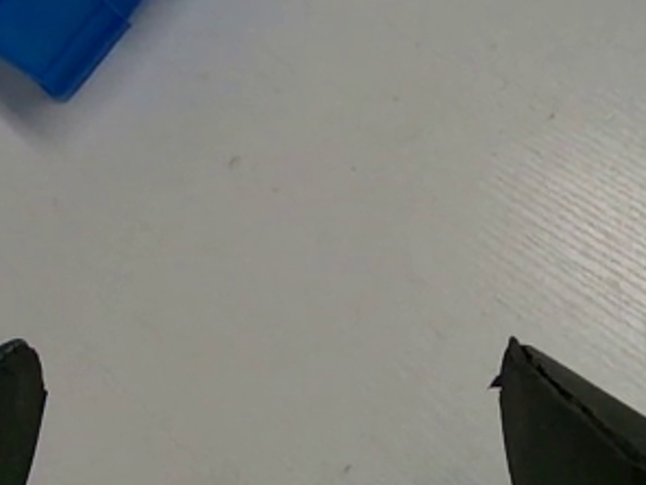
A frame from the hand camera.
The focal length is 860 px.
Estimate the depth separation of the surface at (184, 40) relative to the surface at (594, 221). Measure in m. That's about 0.094 m.
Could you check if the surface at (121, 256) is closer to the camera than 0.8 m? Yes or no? Yes.
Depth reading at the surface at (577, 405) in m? 0.112 m, roughly.
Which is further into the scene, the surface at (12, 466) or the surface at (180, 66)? Farther: the surface at (180, 66)
